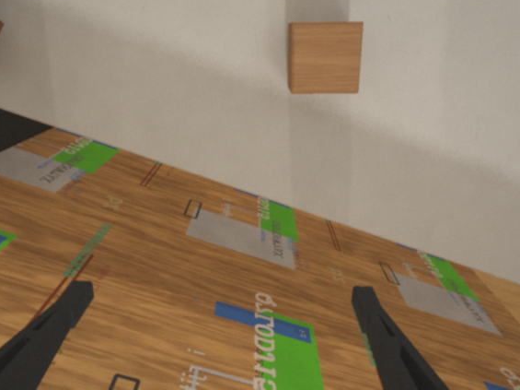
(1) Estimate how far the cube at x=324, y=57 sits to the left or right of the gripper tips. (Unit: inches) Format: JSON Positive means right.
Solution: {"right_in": 2.0}
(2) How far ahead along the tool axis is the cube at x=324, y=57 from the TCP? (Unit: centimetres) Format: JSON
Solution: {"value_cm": 11.6}
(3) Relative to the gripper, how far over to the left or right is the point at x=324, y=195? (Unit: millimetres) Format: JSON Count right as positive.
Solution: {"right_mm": 62}
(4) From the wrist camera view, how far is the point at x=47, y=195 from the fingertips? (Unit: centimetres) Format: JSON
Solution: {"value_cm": 42.0}
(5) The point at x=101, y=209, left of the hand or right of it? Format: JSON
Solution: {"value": "left"}
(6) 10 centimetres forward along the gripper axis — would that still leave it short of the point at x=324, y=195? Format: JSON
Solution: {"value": true}
